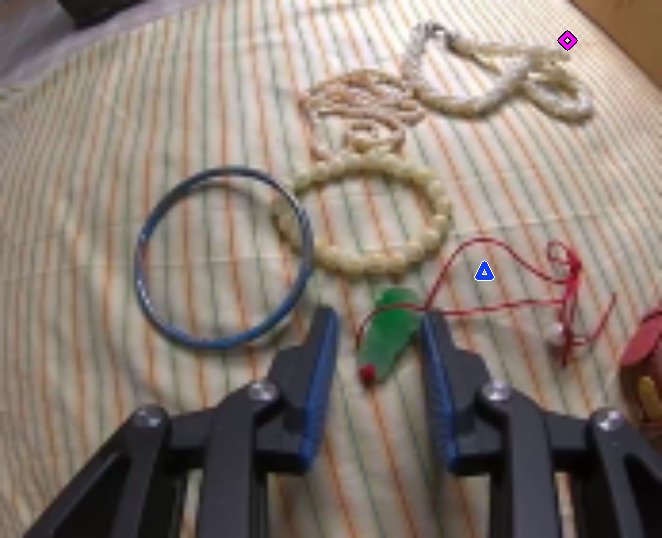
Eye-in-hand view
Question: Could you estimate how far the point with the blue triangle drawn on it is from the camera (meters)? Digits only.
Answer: 0.13

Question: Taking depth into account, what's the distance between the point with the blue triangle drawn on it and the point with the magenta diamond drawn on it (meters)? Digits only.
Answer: 0.19

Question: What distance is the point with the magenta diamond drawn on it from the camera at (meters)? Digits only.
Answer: 0.19

